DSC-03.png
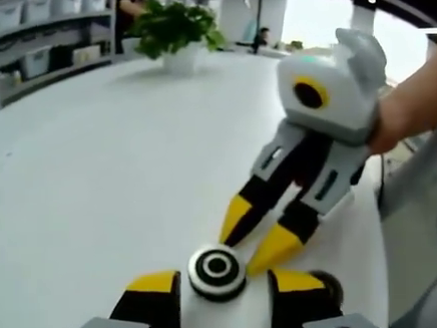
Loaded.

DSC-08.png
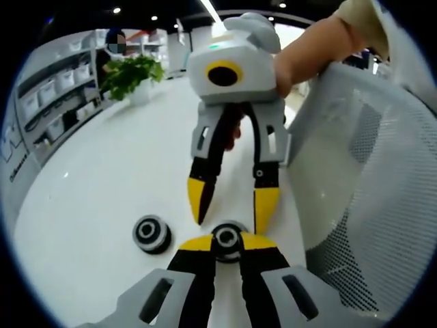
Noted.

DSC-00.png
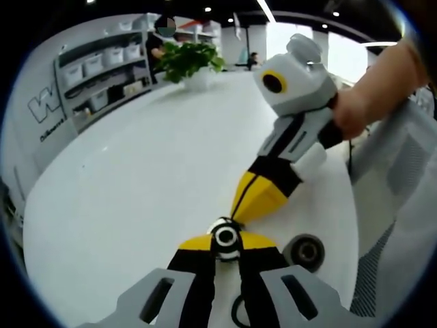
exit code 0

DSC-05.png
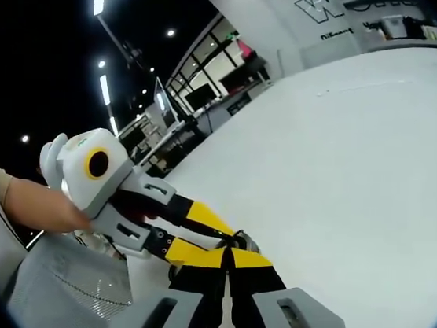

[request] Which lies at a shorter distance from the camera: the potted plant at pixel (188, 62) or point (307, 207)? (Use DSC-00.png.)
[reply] Point (307, 207)
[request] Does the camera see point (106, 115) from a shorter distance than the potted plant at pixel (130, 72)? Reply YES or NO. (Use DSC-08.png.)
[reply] NO
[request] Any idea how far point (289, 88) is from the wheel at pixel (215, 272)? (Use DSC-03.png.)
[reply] 5.4 inches
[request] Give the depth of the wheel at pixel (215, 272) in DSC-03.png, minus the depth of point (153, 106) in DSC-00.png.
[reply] -16.6 inches
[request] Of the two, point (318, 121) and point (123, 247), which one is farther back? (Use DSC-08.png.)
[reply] Point (318, 121)
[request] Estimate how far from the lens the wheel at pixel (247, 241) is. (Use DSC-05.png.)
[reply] 5.2 inches
